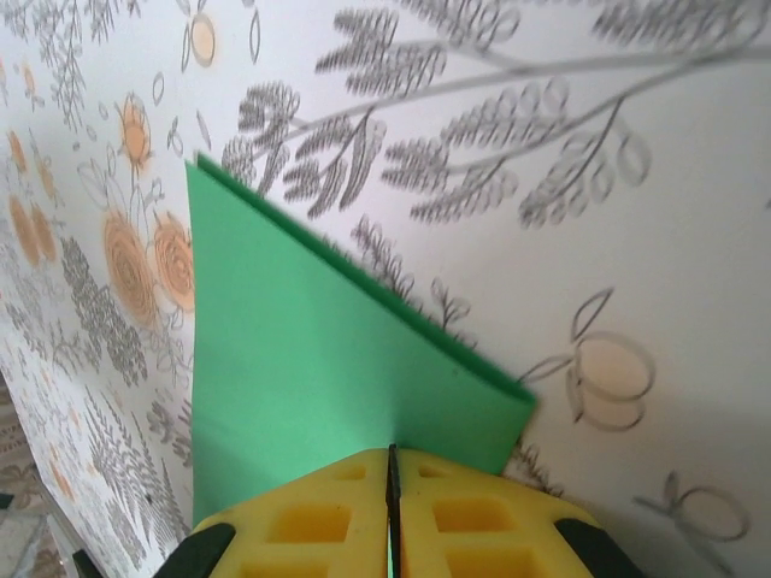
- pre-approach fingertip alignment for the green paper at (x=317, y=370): left by 0.7 inches, up by 0.5 inches
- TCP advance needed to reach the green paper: 0.6 inches
